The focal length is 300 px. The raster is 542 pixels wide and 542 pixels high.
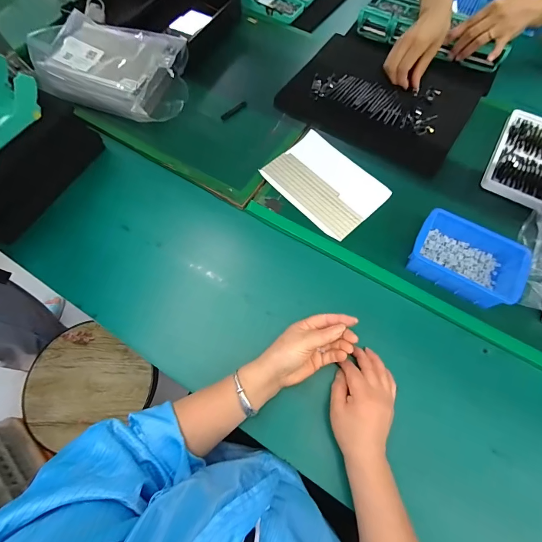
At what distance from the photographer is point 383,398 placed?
1.273 ft

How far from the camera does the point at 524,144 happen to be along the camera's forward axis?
556 millimetres

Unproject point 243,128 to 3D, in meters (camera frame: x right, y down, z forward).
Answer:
(-0.054, -0.283, 0.599)

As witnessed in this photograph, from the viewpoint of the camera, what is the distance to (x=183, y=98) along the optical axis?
615mm

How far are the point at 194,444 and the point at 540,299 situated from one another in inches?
19.57

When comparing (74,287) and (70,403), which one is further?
(70,403)

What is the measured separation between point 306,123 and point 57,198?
489 millimetres

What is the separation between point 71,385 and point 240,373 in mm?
515

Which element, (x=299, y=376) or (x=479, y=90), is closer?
(x=299, y=376)

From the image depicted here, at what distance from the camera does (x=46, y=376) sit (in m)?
0.688

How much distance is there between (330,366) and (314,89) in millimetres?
539

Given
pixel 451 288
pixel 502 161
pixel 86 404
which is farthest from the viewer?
pixel 86 404

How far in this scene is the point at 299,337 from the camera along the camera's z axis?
0.406 m

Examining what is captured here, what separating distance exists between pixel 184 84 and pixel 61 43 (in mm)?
251

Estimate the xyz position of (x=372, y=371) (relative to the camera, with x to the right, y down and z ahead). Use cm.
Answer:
(13.6, 13.5, 40.8)

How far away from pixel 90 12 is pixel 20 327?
28.25 inches

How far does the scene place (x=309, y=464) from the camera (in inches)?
16.24

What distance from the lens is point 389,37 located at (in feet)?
2.229

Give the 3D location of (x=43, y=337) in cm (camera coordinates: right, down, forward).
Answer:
(-57.2, 16.6, 76.5)

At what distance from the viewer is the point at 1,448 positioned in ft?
2.070

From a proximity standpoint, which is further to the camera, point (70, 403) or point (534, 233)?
point (70, 403)

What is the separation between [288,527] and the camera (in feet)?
0.920

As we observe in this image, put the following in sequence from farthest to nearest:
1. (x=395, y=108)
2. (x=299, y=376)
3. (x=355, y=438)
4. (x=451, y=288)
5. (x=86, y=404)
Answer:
(x=86, y=404), (x=395, y=108), (x=451, y=288), (x=299, y=376), (x=355, y=438)
